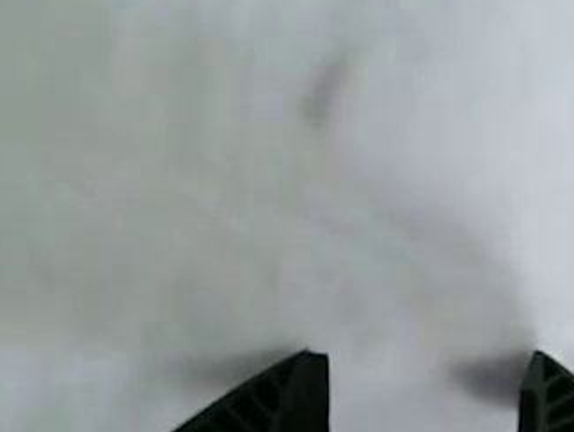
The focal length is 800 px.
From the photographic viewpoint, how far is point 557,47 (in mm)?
107

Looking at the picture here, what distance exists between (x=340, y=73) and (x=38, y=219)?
0.048 meters

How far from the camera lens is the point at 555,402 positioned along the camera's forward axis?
0.105 meters

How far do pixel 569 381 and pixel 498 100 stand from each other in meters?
0.040

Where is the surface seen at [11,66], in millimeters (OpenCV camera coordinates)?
(-37, -20, 115)

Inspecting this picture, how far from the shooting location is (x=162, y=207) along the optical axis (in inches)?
4.59

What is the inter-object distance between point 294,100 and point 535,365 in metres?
0.051

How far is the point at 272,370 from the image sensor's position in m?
0.115

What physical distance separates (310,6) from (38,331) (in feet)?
0.202

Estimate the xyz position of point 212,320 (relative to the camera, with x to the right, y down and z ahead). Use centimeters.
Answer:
(-1.1, 1.5, 11.9)

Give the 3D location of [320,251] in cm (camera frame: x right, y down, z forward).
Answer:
(0.5, 0.5, 11.6)

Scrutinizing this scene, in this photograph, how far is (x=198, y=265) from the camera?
0.118 meters

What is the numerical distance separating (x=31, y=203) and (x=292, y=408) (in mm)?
47

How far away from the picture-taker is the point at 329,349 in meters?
0.118

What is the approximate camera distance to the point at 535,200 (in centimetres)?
11.1

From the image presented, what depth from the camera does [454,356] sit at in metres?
0.117

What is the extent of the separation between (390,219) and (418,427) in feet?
0.108

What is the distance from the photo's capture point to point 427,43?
0.108 metres
